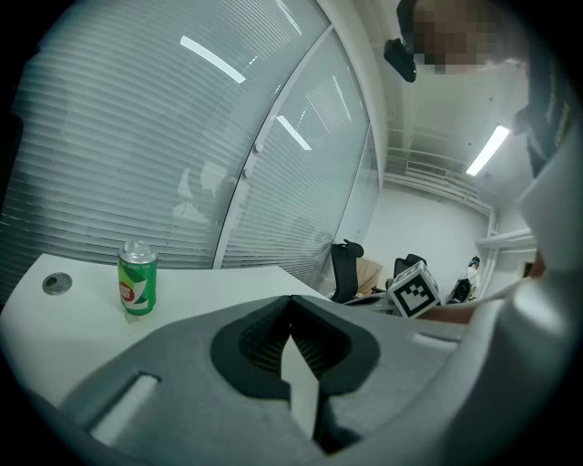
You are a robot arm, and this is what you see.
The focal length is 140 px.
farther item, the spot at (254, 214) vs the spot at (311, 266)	spot at (311, 266)
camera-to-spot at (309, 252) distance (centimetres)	98
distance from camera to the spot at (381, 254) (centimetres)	279
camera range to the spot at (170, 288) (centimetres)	23
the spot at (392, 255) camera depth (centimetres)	267
